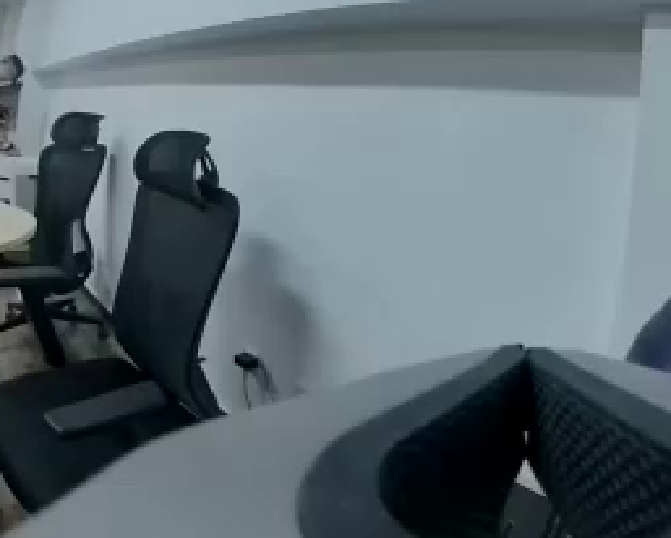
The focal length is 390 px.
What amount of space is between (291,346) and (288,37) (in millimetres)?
959

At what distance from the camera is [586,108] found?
0.616 metres

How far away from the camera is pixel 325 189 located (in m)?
1.142

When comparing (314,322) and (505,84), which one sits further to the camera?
(314,322)

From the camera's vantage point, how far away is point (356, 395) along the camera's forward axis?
0.098 meters

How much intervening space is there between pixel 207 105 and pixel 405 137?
0.922m

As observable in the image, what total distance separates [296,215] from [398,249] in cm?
37.2

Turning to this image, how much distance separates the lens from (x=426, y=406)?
0.088m

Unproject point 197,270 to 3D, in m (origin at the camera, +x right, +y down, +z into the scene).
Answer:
(-0.331, 0.010, 1.036)

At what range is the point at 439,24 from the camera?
2.576 feet

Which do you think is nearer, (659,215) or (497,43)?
(659,215)

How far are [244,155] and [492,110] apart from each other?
88.6cm

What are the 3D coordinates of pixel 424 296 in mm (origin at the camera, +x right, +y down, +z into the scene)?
(210, 71, 985)

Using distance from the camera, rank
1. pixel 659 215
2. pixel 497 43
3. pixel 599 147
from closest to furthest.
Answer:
pixel 659 215
pixel 599 147
pixel 497 43

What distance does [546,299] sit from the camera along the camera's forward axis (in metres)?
0.771

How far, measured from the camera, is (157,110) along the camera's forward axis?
5.903 ft

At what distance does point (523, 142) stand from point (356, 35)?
57.0 cm

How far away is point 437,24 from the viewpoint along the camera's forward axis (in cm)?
78.9

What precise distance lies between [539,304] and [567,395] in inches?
31.34

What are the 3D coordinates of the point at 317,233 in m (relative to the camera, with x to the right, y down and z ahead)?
(-0.053, -0.099, 1.194)

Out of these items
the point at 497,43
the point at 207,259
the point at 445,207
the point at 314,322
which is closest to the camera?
the point at 497,43

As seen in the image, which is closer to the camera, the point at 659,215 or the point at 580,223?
the point at 659,215

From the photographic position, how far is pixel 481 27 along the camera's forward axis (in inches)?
28.72
